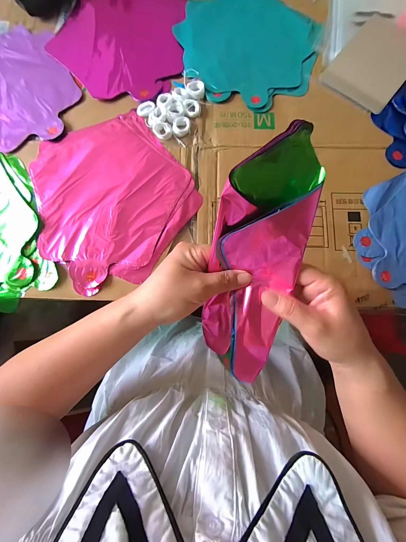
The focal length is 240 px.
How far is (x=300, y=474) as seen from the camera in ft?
0.638

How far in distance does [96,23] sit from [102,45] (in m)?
0.066

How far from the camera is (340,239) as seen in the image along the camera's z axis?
356mm

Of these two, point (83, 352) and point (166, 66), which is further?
point (166, 66)

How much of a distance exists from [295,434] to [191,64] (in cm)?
56.0

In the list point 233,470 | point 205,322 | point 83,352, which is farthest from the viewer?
point 205,322

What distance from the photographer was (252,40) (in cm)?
41.2

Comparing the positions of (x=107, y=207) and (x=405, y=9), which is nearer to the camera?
(x=107, y=207)

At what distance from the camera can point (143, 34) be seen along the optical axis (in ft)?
1.414

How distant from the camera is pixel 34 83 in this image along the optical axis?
41.4cm

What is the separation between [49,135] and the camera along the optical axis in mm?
388

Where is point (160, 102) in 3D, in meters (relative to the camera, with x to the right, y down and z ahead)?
(-0.070, -0.277, 0.390)

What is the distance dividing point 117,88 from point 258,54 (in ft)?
0.820

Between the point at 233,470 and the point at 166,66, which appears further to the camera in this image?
the point at 166,66

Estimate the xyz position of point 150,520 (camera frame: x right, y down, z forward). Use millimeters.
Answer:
(-34, 163, 162)

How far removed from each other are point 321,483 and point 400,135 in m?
0.476

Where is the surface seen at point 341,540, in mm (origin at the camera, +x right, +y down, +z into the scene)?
(91, 177, 163)

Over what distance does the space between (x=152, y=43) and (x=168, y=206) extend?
32.2cm

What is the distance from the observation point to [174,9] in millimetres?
448

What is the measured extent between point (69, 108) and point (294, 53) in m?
0.399

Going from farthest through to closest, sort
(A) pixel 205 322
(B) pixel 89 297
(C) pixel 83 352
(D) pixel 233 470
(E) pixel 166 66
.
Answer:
(E) pixel 166 66 → (B) pixel 89 297 → (A) pixel 205 322 → (C) pixel 83 352 → (D) pixel 233 470

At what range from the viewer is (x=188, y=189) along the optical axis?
0.368 metres

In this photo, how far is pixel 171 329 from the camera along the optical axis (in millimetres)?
512
